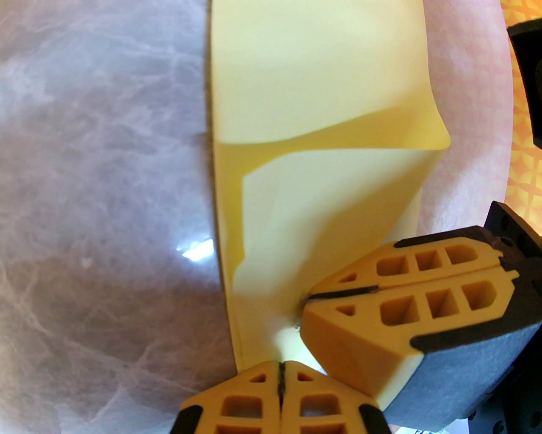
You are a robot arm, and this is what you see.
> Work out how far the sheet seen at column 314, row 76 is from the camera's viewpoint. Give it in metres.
0.062 m.
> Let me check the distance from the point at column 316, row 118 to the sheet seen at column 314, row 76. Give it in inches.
0.4 in.
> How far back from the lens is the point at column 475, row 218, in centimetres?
21.9 cm.
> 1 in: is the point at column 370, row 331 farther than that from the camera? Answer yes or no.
Yes.
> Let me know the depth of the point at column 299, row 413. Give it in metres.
0.061 m.
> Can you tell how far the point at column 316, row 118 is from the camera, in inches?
2.7 in.
